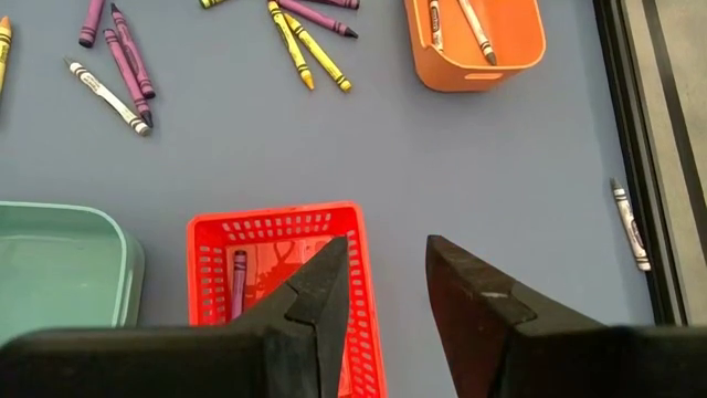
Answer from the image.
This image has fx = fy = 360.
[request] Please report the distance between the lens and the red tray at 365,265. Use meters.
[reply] 0.237 m
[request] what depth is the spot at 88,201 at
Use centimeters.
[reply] 26.8 cm
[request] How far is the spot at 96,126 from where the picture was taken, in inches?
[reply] 11.1 in
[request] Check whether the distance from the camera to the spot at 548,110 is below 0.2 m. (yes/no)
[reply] No
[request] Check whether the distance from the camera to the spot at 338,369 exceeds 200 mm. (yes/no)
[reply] No
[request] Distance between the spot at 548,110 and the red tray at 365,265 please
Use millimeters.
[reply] 262 mm
